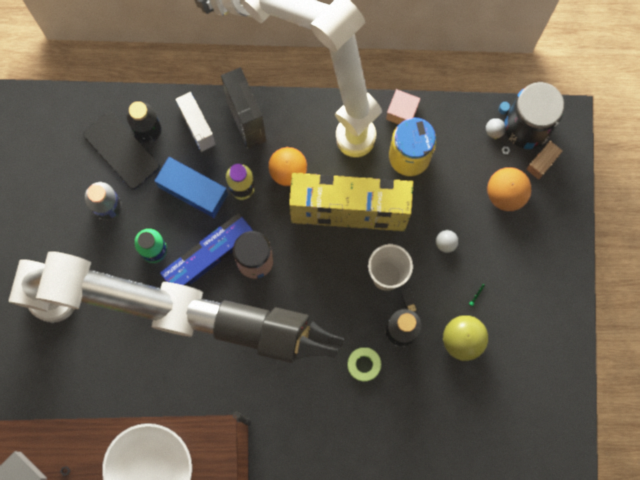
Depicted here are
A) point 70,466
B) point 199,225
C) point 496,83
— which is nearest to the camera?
point 70,466

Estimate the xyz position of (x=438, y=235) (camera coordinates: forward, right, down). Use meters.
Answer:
(2.229, 0.215, -0.008)

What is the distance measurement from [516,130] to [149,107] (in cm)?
66.0

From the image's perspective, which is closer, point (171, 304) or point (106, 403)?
point (171, 304)

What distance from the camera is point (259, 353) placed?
192.7 cm

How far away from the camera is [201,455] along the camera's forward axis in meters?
1.869

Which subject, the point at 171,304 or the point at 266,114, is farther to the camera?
the point at 266,114

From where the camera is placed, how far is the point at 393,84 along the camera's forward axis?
3056 millimetres

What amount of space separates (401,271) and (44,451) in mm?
716

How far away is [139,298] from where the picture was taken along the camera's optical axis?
6.306ft

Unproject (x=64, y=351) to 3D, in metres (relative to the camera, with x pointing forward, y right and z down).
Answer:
(2.215, -0.461, 0.201)

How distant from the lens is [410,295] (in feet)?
7.306

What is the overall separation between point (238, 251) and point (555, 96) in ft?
2.023

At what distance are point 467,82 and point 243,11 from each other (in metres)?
1.105

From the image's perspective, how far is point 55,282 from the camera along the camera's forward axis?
184.7 cm

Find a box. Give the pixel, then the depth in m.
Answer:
(195,122), 2.218 m

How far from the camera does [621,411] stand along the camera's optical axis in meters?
2.911

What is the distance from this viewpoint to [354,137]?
86.73 inches
